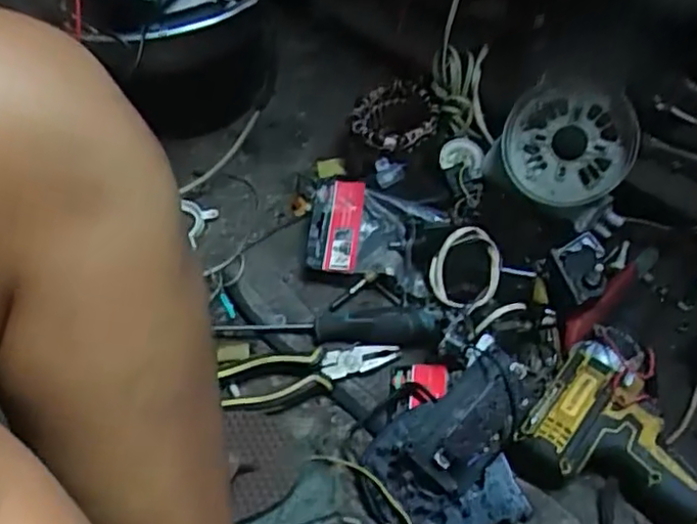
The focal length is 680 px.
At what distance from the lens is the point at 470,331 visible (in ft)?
1.996

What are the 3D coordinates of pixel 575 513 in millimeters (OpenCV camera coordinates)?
(182, 201, 549)

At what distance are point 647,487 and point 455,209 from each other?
0.308 meters

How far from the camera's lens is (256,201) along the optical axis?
0.783 metres

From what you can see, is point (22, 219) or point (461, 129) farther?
point (461, 129)

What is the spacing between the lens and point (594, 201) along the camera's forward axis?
0.653m

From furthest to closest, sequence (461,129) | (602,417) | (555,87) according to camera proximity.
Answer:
(461,129) → (555,87) → (602,417)

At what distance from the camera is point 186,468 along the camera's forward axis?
1.156 feet

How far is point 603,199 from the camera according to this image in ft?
2.189

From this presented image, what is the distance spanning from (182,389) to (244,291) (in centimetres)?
36.5

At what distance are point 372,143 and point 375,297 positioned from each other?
17.1 centimetres

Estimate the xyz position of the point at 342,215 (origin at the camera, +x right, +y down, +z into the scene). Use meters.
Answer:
(-0.006, -0.047, 0.694)

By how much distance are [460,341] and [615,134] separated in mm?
247

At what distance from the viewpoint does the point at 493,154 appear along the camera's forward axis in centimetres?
68.7

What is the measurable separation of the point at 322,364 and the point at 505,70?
1.216ft

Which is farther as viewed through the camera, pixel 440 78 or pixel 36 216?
pixel 440 78

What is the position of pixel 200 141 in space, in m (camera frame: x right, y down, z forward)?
(-0.184, -0.150, 0.854)

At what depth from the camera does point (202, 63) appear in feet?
2.369

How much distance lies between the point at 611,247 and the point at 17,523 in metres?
0.592

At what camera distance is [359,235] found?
68.7 centimetres

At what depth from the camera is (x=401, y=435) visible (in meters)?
0.577

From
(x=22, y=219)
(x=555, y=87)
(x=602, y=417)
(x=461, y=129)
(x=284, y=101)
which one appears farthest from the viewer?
(x=284, y=101)

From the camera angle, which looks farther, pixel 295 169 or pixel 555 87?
pixel 295 169
